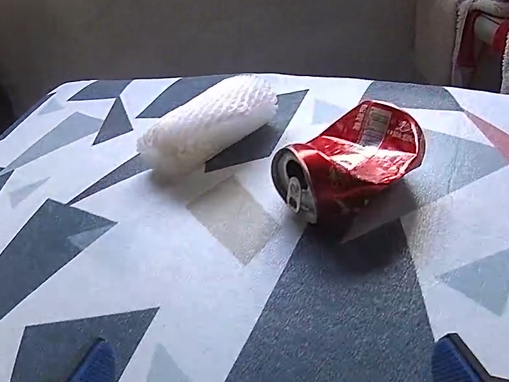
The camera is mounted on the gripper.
the dented red soda can at (330,176) real-world length (mm): 105
depth at the dented red soda can at (330,176) (mm): 233
